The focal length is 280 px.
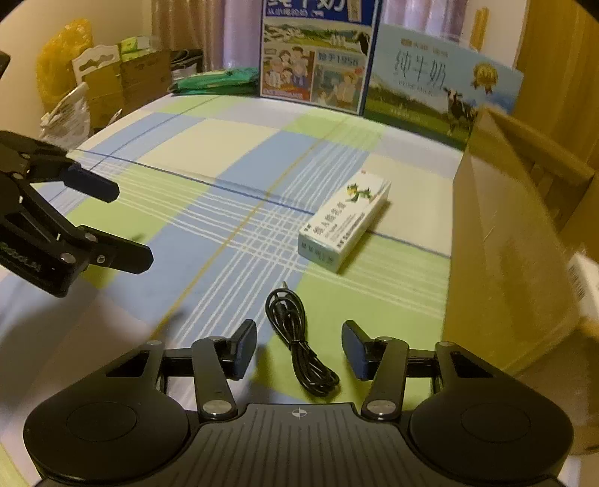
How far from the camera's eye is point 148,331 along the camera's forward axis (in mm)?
176

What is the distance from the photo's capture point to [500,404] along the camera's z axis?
4.7 cm

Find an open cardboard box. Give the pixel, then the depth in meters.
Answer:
(505,244), 0.126 meters

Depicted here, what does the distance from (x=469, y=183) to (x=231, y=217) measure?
0.822ft

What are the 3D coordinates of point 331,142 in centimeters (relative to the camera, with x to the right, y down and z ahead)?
(4.9, -17.2, 39.0)

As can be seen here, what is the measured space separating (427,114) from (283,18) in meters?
0.323

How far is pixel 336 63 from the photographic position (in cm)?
42.0

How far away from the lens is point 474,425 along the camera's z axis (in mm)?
44

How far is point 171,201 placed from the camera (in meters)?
0.278

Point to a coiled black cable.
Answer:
[300, 345]

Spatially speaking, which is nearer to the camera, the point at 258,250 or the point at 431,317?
the point at 431,317

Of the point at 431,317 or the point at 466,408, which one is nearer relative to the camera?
the point at 466,408

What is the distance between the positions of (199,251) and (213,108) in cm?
37.7

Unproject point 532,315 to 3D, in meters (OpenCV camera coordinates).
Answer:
(0.093, 0.023, 0.080)

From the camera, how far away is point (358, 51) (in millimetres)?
389

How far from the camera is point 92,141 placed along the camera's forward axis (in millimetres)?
384

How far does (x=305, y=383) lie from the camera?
148 millimetres

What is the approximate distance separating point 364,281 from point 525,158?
289 millimetres

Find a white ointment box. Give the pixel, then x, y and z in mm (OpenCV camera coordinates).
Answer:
(343, 225), at (37, -28, 231)

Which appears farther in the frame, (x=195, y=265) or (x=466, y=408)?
(x=195, y=265)
